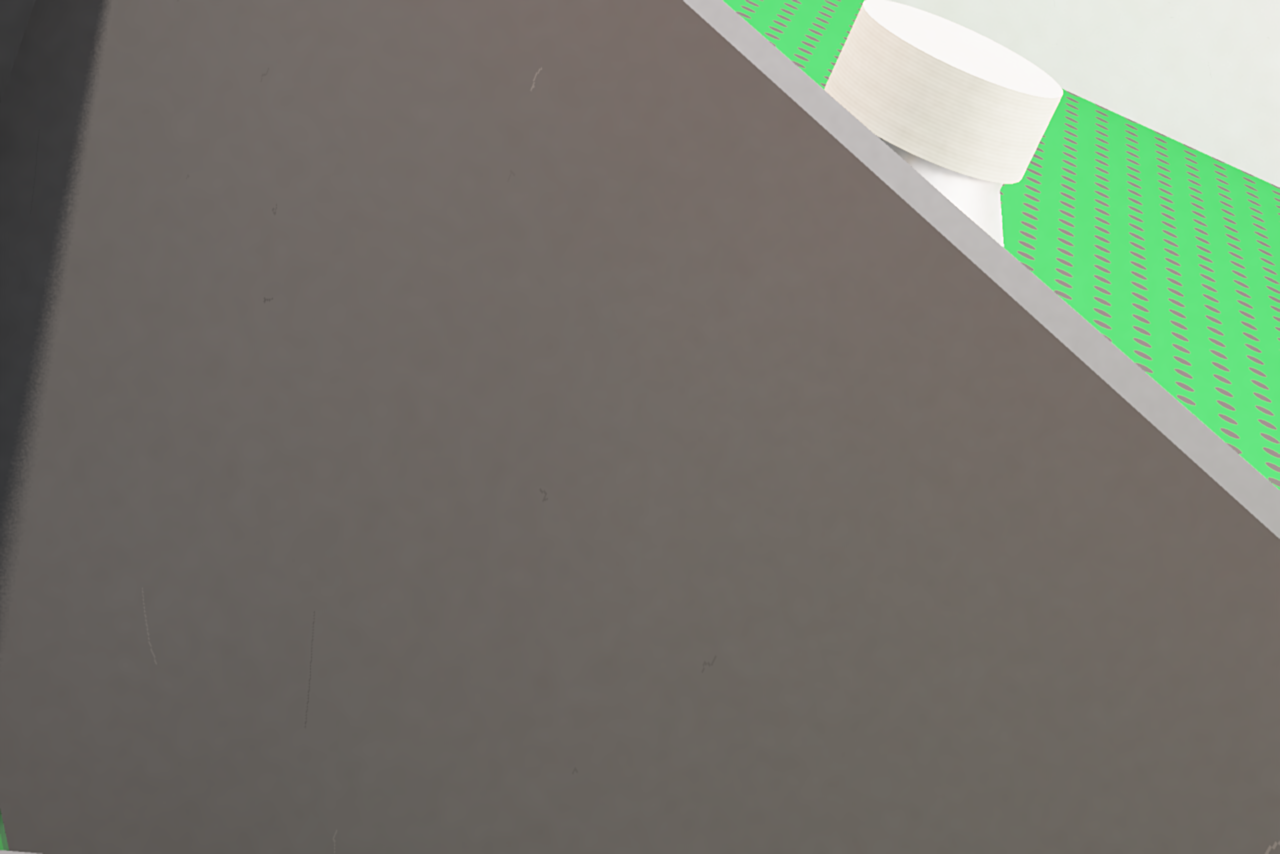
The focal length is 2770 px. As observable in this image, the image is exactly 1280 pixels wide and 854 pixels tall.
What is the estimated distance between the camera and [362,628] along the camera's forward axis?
0.886ft

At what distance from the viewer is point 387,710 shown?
26.3 cm

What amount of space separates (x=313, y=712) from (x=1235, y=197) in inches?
36.58

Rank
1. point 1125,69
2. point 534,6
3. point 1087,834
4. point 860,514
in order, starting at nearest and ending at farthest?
point 1087,834 < point 860,514 < point 534,6 < point 1125,69

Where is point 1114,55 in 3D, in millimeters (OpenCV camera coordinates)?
(206, -162, 1206)

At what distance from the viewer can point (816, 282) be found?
0.216 meters

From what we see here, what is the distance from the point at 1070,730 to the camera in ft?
0.602

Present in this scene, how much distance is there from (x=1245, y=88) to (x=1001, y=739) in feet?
3.456

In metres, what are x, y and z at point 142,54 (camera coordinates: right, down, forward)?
(-0.062, -0.046, 0.344)

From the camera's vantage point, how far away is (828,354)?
0.699 feet

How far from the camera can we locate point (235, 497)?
30.0cm

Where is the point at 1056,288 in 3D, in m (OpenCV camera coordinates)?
(0.136, -0.045, 0.902)

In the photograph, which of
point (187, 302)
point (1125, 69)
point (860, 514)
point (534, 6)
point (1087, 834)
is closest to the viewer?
point (1087, 834)

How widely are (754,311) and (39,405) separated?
0.517 ft

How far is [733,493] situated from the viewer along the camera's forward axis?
221 millimetres

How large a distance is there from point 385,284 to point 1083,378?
10.6 centimetres

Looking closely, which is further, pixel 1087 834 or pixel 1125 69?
pixel 1125 69

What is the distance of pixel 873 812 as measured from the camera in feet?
0.654

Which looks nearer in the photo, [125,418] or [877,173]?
[877,173]

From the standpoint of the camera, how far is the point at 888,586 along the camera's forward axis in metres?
0.202

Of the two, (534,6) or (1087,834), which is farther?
(534,6)

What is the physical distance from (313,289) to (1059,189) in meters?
0.769

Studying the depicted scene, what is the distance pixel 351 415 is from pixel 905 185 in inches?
3.36
